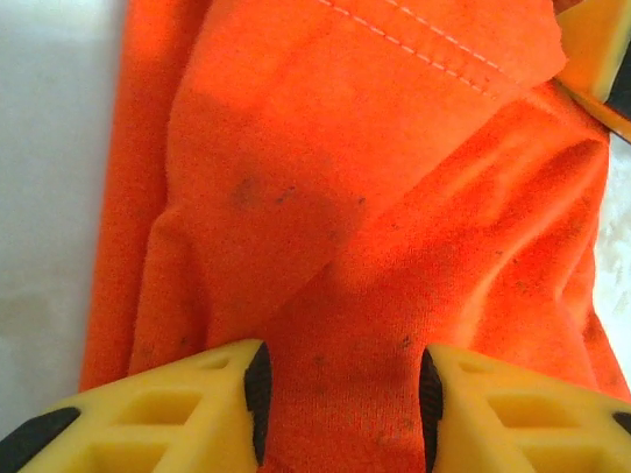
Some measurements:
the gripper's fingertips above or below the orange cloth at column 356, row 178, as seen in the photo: below
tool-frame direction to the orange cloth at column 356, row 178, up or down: up
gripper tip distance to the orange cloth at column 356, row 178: 3.8 centimeters
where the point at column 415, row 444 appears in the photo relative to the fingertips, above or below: below
